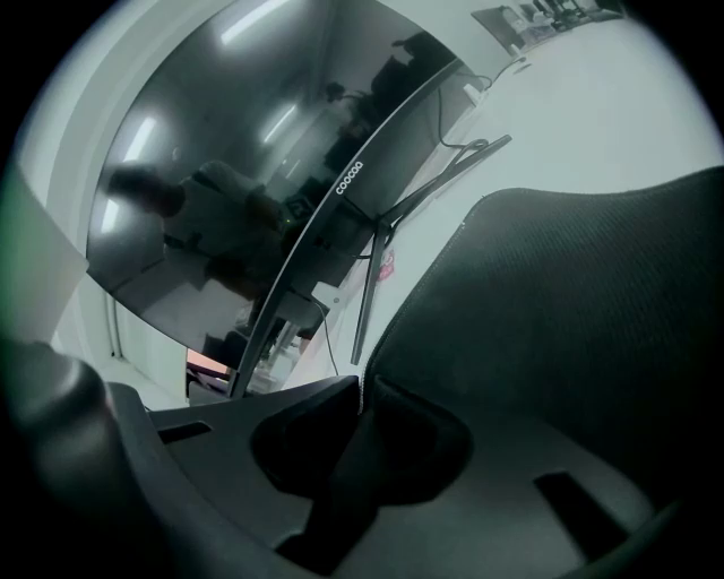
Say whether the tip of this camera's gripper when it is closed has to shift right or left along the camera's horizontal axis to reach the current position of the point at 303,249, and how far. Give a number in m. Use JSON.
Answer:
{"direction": "left", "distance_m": 0.064}

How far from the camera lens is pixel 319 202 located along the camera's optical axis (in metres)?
0.174

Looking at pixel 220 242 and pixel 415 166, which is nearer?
pixel 220 242

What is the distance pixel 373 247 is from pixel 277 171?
0.159m

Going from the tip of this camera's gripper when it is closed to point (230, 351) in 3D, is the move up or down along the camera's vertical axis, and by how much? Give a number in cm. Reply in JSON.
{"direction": "down", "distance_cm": 3.4}

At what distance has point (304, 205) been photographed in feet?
0.558

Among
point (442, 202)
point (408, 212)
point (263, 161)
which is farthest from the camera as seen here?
point (408, 212)

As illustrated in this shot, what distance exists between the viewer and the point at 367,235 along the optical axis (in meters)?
0.310

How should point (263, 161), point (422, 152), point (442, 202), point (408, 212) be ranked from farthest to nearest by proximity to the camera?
point (422, 152) > point (408, 212) > point (442, 202) > point (263, 161)

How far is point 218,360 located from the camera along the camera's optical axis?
20.2cm

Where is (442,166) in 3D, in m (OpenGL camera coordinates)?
(0.133, 0.214, -0.245)

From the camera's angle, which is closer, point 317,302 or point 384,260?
point 384,260

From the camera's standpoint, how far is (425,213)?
21.8 cm

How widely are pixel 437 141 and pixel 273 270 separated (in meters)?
0.399

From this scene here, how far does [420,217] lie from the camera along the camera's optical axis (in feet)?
0.738

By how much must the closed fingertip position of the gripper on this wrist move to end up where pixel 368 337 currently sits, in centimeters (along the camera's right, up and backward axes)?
(1.0, -0.1, -8.9)

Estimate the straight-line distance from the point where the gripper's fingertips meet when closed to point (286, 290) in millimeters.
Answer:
143

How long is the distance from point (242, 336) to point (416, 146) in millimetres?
439

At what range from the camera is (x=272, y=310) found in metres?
0.203

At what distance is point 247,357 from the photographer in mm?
214

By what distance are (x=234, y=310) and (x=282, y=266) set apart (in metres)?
0.087

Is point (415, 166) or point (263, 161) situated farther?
point (415, 166)

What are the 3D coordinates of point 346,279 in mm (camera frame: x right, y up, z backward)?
(-38, 22, -337)

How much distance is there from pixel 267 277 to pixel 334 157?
15.5 centimetres

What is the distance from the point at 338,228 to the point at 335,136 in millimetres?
137

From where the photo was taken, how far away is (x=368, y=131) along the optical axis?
15.5 cm

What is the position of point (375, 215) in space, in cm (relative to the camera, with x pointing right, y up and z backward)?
(1.5, 12.6, -27.3)
